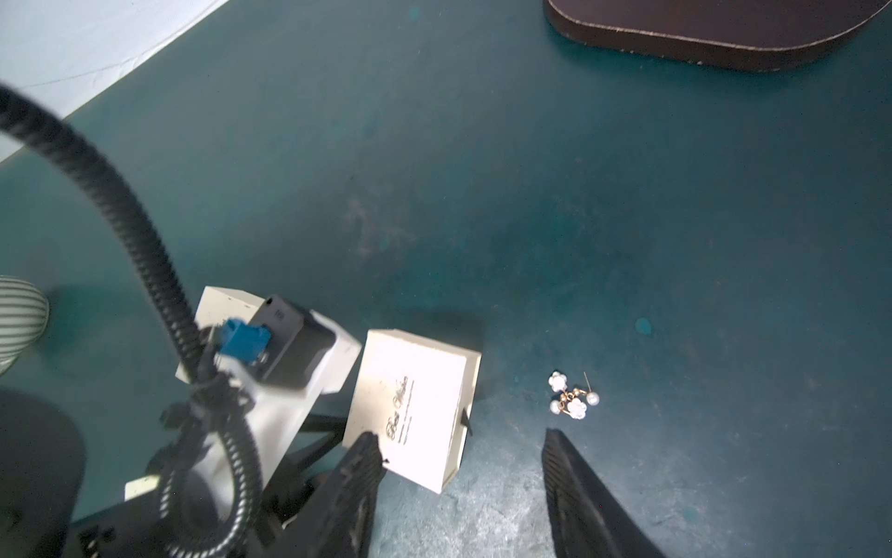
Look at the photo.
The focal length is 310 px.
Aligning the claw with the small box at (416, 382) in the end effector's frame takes 21 mm to the left and 57 mm down.
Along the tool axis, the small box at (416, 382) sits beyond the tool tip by 87 mm.
